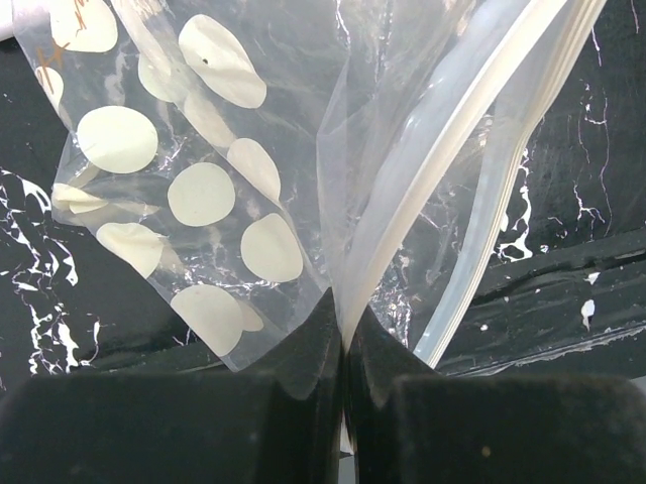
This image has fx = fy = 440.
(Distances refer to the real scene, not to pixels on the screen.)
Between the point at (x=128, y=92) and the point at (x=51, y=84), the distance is 43 mm.
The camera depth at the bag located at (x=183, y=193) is 291 mm.
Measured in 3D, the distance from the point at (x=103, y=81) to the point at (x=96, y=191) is 68 mm.
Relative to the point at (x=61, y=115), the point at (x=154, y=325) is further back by 64 mm.
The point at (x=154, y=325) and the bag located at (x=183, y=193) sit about 111 mm from each other.
